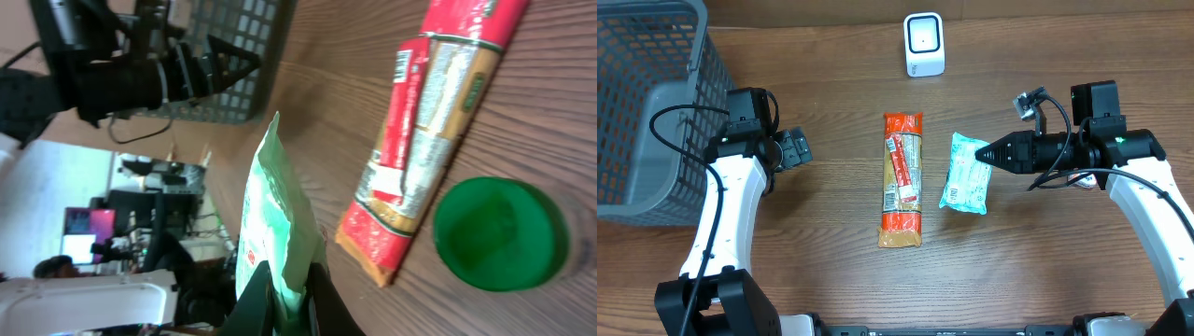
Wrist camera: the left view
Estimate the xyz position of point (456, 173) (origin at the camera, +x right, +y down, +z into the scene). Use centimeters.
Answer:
(14.8, 0.7, 27.8)

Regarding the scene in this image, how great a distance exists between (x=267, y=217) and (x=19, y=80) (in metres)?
0.337

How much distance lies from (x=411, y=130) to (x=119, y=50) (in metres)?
0.340

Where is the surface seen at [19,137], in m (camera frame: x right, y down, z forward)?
(-0.279, -0.029, 0.302)

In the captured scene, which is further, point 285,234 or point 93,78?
point 93,78

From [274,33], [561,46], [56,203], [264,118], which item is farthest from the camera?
[56,203]

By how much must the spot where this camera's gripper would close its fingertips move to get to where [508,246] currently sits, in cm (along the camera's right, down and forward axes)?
(11.9, 1.0, 7.3)

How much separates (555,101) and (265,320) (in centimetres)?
26.6

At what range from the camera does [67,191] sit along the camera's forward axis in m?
3.412

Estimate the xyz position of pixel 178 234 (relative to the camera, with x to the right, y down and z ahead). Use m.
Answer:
(-1.408, 0.817, 3.621)

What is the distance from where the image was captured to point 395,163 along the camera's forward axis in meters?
0.290

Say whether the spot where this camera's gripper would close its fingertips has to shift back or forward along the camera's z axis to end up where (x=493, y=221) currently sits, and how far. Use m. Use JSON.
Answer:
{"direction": "forward", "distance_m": 0.081}

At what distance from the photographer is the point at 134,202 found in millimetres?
3569

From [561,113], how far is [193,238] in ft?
11.634

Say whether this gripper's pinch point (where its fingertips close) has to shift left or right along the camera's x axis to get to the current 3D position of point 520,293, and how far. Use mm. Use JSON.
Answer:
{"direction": "right", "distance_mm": 168}

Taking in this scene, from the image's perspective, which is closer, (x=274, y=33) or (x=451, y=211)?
(x=451, y=211)

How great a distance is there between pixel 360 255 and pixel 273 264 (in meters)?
0.272

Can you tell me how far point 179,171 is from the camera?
379.7 cm

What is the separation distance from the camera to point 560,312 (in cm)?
20.5

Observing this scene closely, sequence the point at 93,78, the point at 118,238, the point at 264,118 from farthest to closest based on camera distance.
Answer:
1. the point at 118,238
2. the point at 264,118
3. the point at 93,78

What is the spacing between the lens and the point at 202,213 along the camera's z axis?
11.942 ft

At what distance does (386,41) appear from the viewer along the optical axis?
1.230ft

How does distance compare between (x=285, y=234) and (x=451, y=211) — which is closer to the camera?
(x=285, y=234)

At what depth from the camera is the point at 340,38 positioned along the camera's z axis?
459 mm

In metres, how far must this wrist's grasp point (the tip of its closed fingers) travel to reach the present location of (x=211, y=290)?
0.411

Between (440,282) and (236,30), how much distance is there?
502 mm

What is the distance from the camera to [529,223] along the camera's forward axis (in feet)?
0.524
